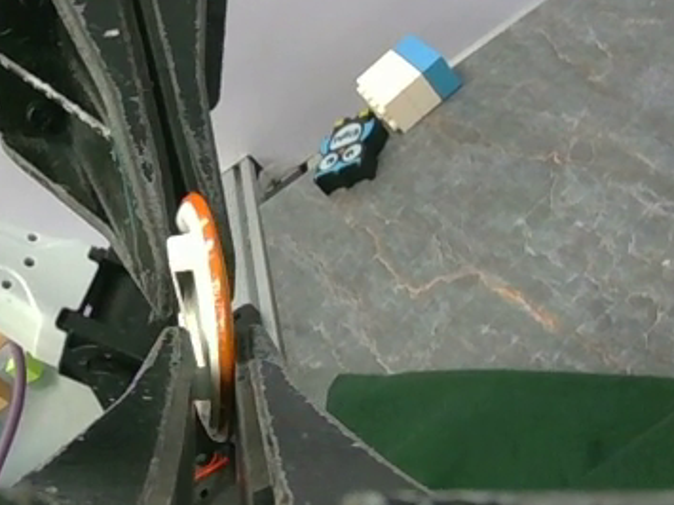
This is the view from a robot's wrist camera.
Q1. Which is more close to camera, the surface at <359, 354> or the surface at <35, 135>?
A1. surface at <35, 135>

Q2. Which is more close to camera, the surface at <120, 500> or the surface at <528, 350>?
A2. surface at <120, 500>

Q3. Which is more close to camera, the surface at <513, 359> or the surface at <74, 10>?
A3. surface at <74, 10>

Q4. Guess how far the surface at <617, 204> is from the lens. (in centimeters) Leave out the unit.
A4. 48.8

